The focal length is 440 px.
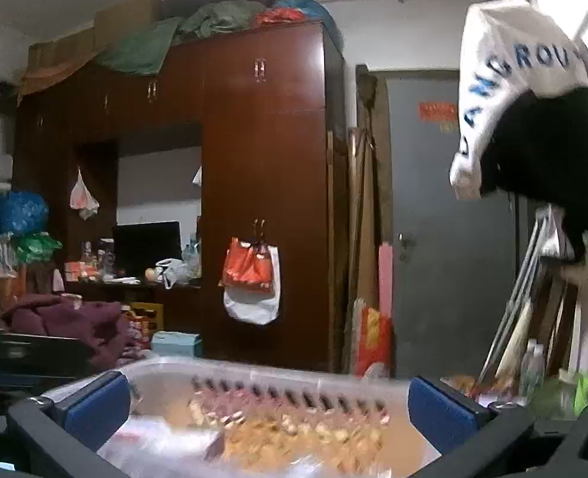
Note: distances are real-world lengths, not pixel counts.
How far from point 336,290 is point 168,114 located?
5.082 feet

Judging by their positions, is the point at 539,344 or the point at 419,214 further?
the point at 419,214

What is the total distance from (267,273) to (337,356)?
2.073ft

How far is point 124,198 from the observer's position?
3.379 meters

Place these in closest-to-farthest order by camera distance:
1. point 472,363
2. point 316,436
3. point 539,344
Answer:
point 316,436
point 539,344
point 472,363

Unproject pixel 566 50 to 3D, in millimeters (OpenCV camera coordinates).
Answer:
(856, -605, 1095)

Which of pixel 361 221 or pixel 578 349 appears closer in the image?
pixel 578 349

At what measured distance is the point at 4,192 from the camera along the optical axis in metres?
3.102

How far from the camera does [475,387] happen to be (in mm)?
1502

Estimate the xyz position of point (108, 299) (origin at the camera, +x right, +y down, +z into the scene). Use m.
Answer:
(-1.297, 0.409, 2.875)

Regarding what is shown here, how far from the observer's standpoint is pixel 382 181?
272.9 cm

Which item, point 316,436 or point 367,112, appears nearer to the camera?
point 316,436

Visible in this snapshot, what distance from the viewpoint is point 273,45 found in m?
2.519

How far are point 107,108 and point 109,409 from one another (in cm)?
322.4

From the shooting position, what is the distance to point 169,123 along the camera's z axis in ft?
8.933

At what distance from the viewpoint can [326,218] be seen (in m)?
2.405

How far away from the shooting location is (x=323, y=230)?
240.5cm

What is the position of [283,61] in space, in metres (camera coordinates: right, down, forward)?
(-0.053, -1.067, 2.497)

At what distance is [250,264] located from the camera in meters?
2.450

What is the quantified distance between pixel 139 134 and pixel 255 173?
98.0 cm

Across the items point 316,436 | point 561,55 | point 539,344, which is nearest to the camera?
point 316,436

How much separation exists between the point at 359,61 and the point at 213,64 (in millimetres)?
1023

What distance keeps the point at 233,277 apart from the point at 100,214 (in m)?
1.491
